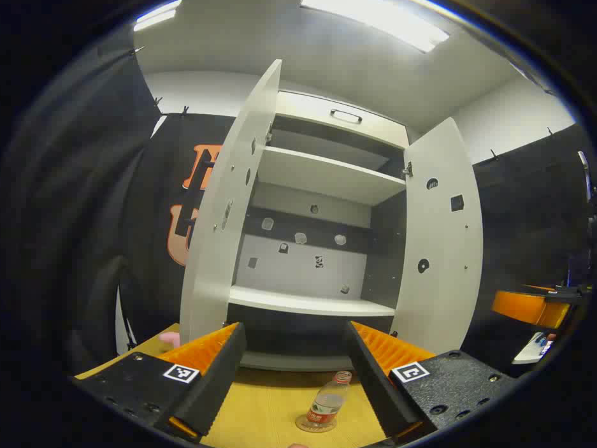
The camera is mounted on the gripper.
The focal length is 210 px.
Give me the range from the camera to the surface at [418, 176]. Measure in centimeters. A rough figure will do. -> 54 cm.
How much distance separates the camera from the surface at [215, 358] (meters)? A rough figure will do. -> 0.09 m.
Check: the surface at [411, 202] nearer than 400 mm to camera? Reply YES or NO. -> NO.
